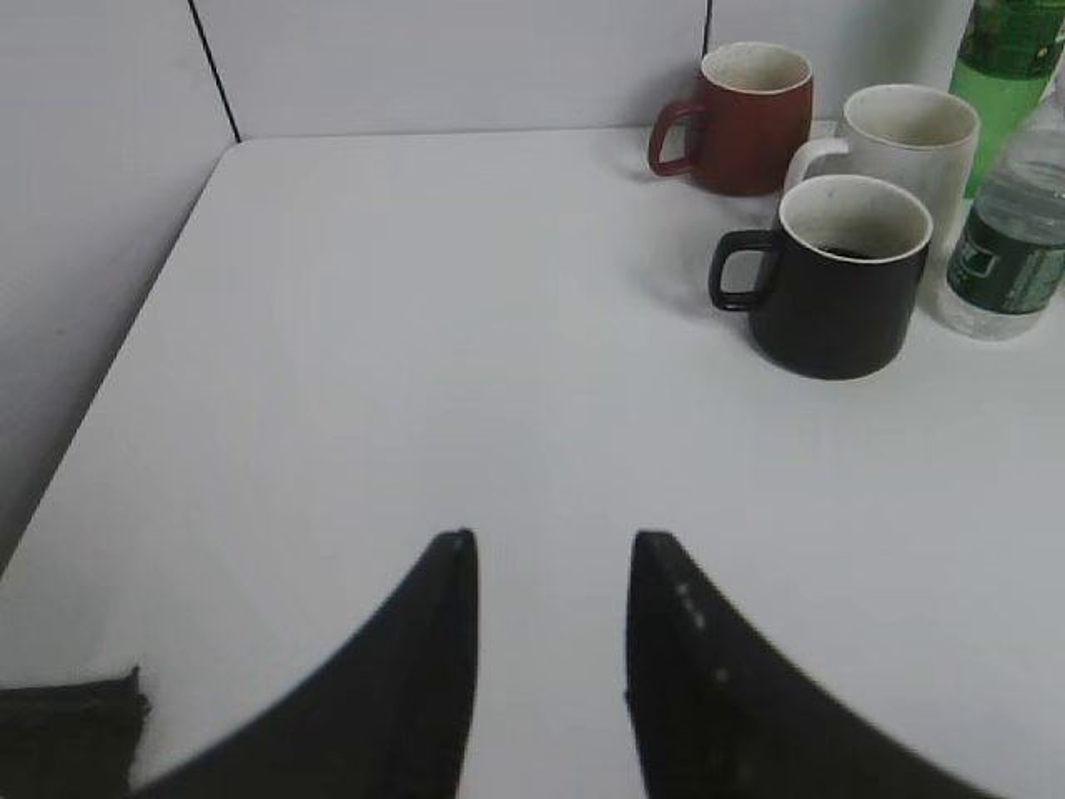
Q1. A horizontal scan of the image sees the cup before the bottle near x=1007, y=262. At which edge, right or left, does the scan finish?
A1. right

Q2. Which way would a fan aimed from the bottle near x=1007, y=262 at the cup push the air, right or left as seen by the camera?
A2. left

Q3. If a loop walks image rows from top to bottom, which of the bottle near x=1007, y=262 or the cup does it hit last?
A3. the bottle

